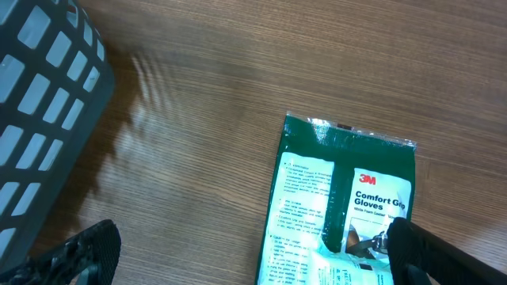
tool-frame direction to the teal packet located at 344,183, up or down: Down.
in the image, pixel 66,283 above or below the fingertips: Below.
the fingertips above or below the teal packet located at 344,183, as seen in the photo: Below.
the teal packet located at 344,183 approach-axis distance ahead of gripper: 0.133 metres.
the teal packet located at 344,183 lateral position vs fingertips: Right by 0.086 metres.
